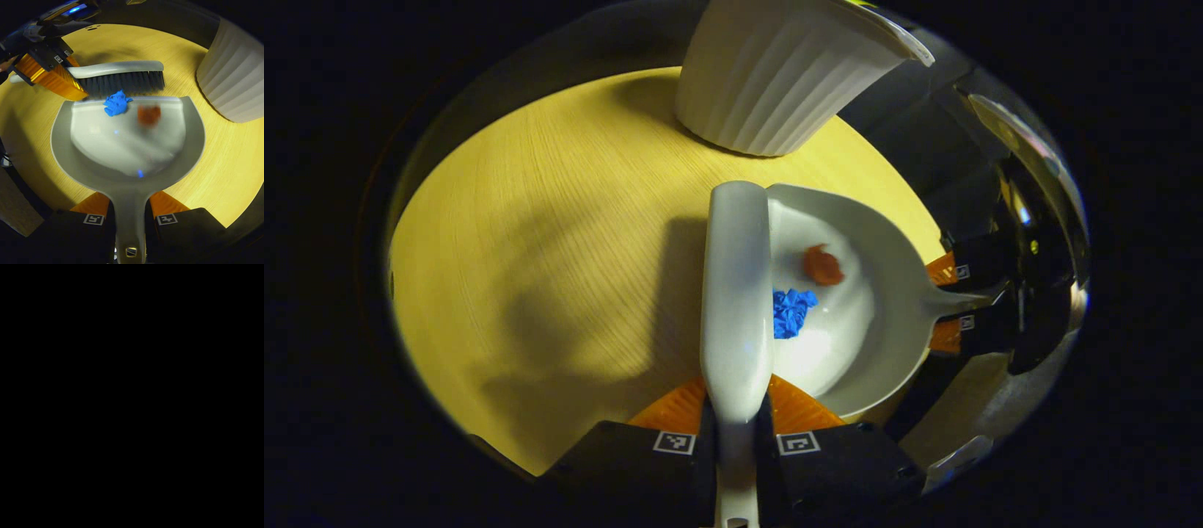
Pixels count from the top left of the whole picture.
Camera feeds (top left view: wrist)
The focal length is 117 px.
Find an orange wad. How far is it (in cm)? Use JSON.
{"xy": [149, 114], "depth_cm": 18.4}
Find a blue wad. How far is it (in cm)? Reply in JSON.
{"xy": [116, 104], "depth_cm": 17.4}
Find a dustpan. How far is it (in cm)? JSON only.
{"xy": [128, 146], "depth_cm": 17.4}
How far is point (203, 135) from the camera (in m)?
0.132
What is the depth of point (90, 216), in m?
0.066
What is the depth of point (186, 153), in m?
0.149
